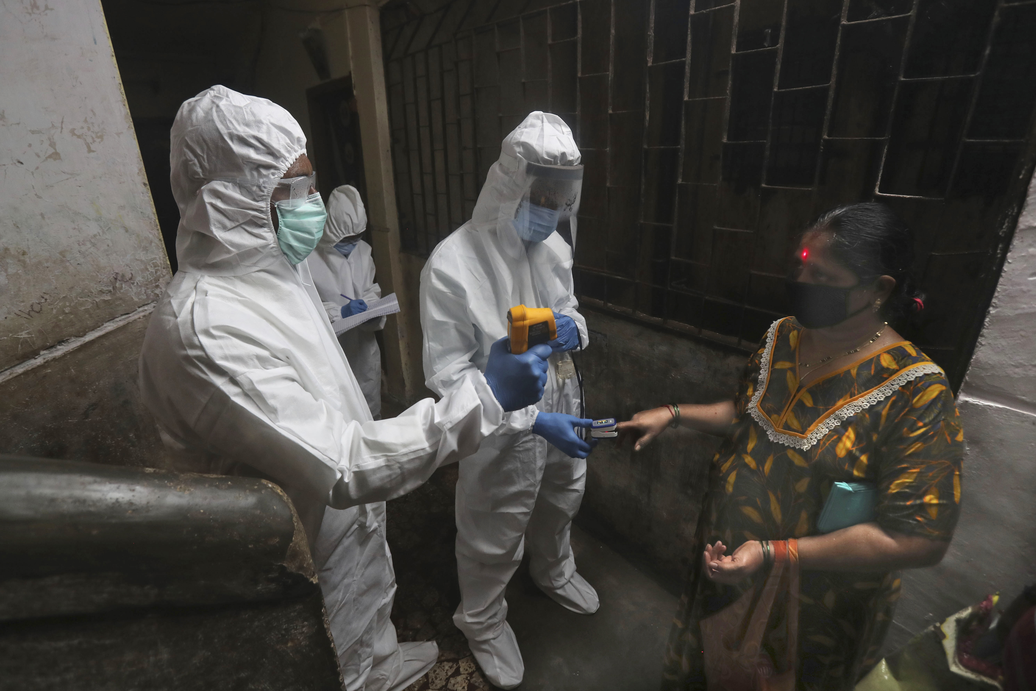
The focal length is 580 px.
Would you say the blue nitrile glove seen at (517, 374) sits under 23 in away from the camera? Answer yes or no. no
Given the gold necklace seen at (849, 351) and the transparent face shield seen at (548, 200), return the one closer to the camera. the gold necklace
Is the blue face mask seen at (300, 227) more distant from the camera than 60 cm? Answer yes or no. yes
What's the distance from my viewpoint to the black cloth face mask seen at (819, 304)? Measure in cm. 86.3 cm
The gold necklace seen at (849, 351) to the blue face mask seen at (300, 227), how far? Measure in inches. 36.1 in
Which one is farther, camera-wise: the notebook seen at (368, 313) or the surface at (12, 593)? the notebook seen at (368, 313)
